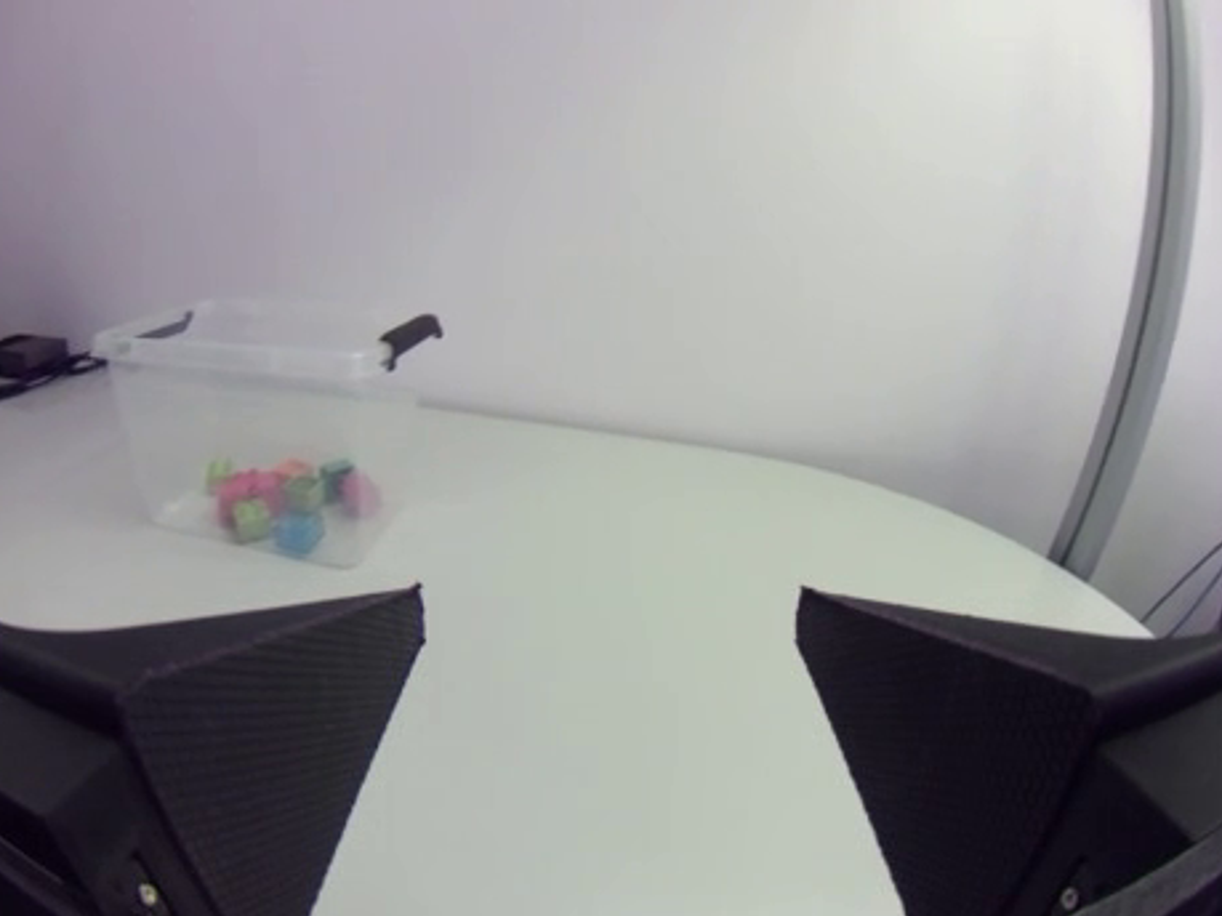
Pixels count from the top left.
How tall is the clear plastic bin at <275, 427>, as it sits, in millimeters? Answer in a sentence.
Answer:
As it sits, the clear plastic bin at <275, 427> is 179 millimetres tall.
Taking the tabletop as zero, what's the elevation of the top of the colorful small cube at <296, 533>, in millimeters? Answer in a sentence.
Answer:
Measured up from the tabletop, the highest point of the colorful small cube at <296, 533> is at 39 millimetres.
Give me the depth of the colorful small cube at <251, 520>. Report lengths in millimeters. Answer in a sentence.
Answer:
Measured from the camera, the colorful small cube at <251, 520> is 426 millimetres away.
